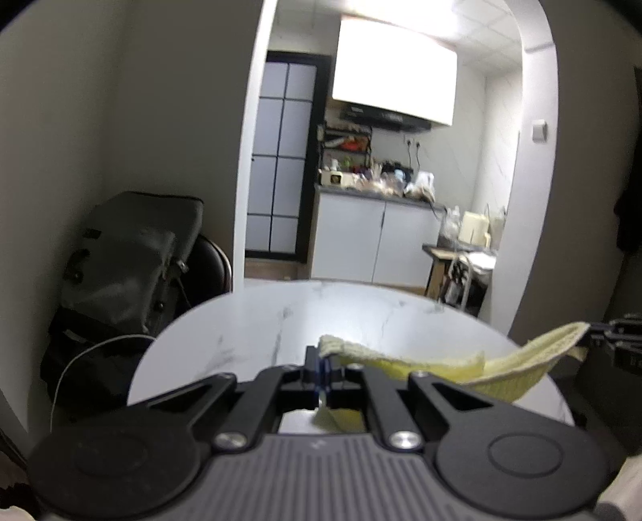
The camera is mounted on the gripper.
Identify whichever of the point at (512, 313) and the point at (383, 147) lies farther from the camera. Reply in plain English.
The point at (383, 147) sits farther back.
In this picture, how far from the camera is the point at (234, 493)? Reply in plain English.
0.042m from the camera.
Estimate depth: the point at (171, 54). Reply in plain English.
It's roughly 0.611m from the lens.
